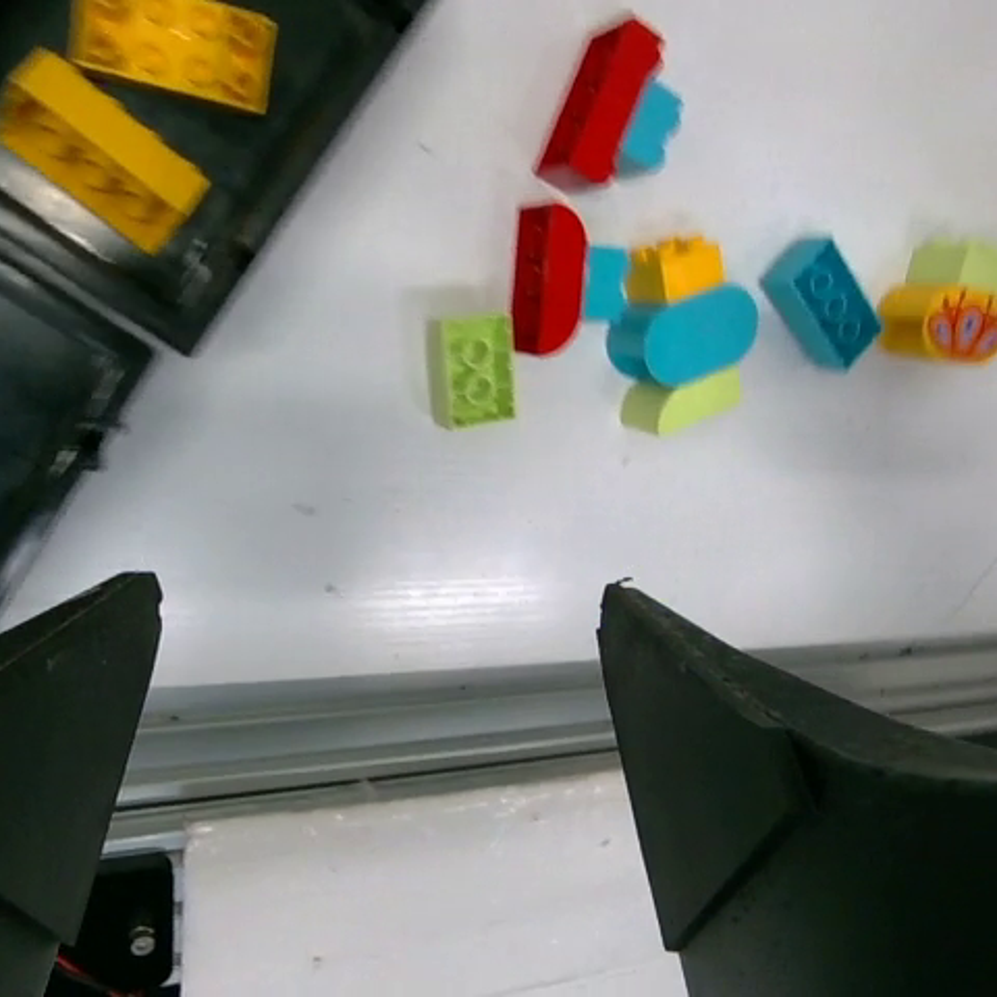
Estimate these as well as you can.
**Which way, rightward or leftward in the camera's view, must the small lime green plastic brick at <470, 347> be slid to knock into the yellow lego at <59, 123>? Format: JSON**
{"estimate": "leftward"}

**Suppose this picture is shown in a mirrored, selfie-style preview. Does the yellow lego at <59, 123> appear on the left or right side of the small lime green plastic brick at <470, 347>? Format: JSON**
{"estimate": "right"}

